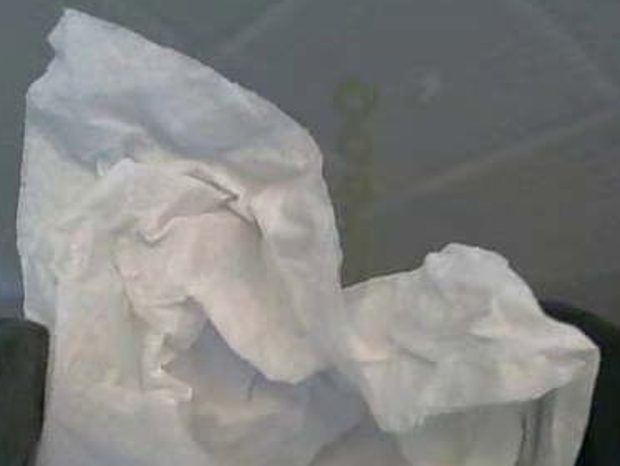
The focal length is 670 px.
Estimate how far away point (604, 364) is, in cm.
7.4
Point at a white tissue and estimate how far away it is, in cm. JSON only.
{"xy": [276, 445], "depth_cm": 9.7}
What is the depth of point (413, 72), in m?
0.243
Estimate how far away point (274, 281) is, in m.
0.094
